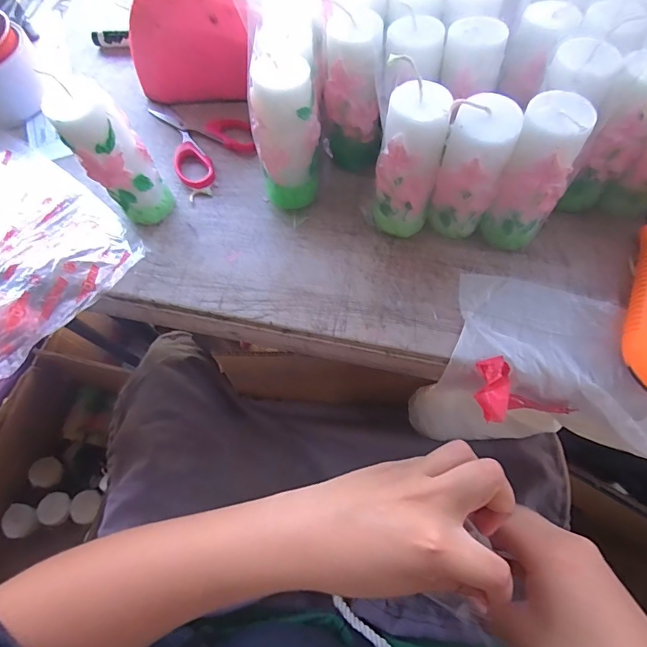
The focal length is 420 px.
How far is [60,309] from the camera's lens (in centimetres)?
31.9

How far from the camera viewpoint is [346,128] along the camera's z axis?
32.8 cm

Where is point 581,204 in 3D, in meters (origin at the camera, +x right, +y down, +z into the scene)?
(0.198, -0.091, 0.325)

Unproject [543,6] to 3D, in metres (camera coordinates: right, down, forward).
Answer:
(0.144, -0.207, 0.277)

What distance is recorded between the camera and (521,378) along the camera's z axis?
0.968ft

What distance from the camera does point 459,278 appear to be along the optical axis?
32.1 cm

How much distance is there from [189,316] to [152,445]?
168mm

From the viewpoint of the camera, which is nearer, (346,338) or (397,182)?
(397,182)

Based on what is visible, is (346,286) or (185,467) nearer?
(346,286)

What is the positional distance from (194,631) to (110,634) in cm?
12.9

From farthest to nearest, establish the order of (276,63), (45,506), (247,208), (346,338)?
1. (45,506)
2. (247,208)
3. (346,338)
4. (276,63)

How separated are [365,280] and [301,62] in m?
0.15

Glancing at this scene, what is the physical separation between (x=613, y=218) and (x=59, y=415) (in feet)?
3.04

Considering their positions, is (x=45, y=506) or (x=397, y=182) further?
(x=45, y=506)

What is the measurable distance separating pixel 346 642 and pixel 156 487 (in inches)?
9.06

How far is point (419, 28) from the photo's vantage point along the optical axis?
27.6cm

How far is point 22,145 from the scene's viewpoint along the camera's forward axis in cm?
39.3

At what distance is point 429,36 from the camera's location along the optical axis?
27.7 centimetres

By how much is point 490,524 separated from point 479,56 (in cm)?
29.1

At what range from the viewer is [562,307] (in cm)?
30.9

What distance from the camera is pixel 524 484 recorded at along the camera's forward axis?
40.3 cm

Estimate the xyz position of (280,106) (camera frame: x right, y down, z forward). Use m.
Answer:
(-0.027, -0.134, 0.263)

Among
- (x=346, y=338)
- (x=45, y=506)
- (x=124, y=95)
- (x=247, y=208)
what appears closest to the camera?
(x=346, y=338)
